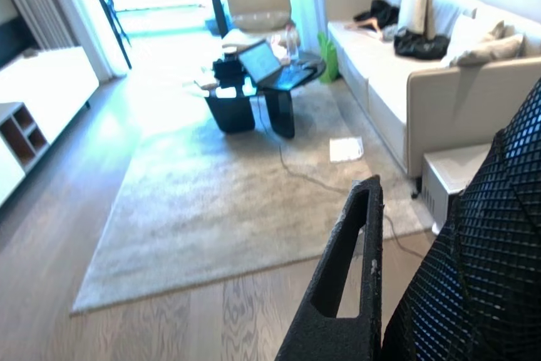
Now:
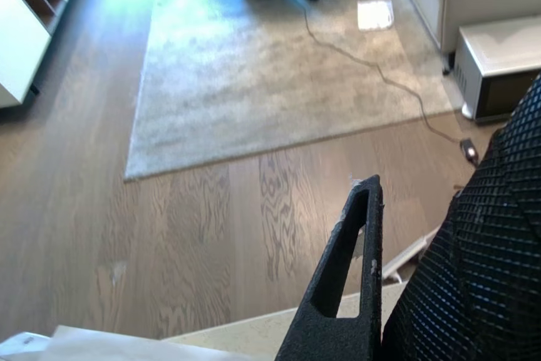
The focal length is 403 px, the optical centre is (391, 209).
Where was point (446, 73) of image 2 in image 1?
[414, 196]
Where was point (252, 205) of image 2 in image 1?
[212, 334]
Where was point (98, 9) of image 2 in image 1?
[81, 151]
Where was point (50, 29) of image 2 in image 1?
[27, 168]
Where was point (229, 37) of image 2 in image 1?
[205, 171]
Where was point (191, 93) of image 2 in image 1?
[160, 222]
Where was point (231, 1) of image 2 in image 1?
[211, 141]
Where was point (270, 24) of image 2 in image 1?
[246, 159]
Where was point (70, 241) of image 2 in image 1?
out of view
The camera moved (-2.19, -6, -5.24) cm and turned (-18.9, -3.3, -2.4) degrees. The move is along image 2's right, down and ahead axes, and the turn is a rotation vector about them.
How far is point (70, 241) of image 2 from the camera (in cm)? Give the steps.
Match in image 1: out of view, so can't triangulate
Depth by eye ≈ 168.7 cm
